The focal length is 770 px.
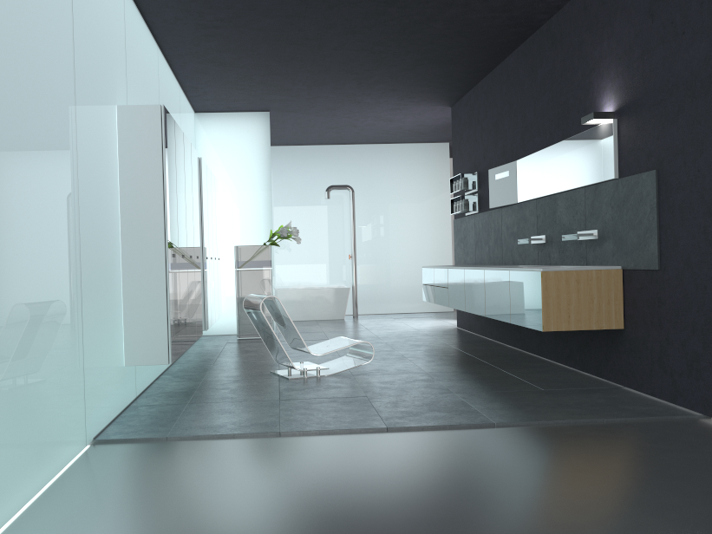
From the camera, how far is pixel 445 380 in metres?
7.60

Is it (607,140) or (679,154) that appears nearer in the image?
(679,154)

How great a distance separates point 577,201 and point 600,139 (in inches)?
32.7

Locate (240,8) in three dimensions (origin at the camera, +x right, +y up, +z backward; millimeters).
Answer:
(-1169, 2620, -7744)

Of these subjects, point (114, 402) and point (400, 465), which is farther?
point (114, 402)

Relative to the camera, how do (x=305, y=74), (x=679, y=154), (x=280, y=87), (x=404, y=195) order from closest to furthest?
1. (x=679, y=154)
2. (x=305, y=74)
3. (x=280, y=87)
4. (x=404, y=195)

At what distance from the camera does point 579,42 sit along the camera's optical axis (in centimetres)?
774

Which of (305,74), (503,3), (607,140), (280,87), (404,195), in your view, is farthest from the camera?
(404,195)

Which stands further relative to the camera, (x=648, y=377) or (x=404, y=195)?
(x=404, y=195)

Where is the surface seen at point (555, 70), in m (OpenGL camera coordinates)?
(2.15, 2.12, -8.42)

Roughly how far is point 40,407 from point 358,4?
208 inches

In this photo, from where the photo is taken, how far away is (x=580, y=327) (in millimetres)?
6881

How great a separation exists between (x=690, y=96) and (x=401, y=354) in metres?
4.95

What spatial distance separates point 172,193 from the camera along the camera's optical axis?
683cm

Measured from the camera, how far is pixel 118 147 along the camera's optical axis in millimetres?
6433

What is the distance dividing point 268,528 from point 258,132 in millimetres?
10159

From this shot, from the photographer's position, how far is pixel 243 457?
481 centimetres

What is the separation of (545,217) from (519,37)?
2.20 meters

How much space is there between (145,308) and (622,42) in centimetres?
473

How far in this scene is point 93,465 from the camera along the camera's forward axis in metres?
4.66

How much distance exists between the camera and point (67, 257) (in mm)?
4777

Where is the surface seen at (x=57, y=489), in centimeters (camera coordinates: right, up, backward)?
(-165, -123, -418)

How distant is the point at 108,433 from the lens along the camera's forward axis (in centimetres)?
549
